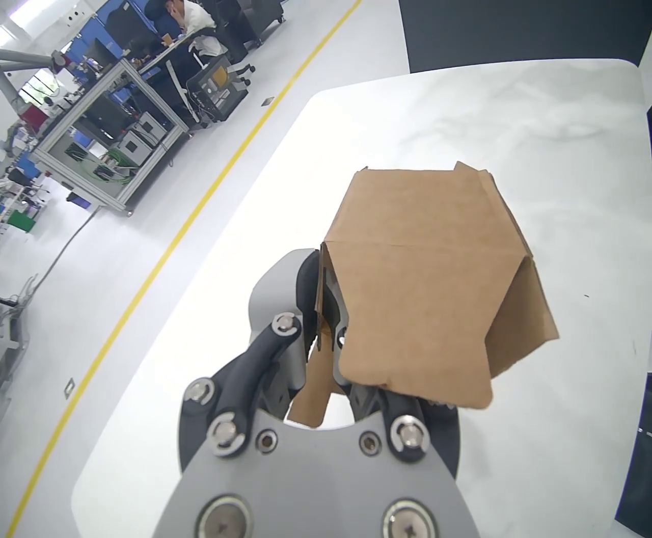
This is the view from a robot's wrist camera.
> If you measured from the camera, would the carton at (x=423, y=286) or the point at (x=80, y=62) be closer?
The carton at (x=423, y=286).
> Which object has the greater depth, the point at (x=402, y=117) or the point at (x=110, y=180)?
The point at (x=110, y=180).
> distance from camera to the point at (x=141, y=428), in centimetres? No need to be exact. Say it as you would aloud.
Thirty-six centimetres.
> Work out how far the point at (x=361, y=389) is from the camera's viewpoint. Give it in centimetres. No need to be exact. Say it as you would aloud.
Eight centimetres.
> The point at (x=153, y=92) vs the point at (x=234, y=167), which is nearer the lens?
The point at (x=234, y=167).
> How distant is the point at (x=80, y=62) from the carton at (x=423, y=286), in centimetres? No need to be exact. Say it as you would aloud.
Four hundred centimetres.
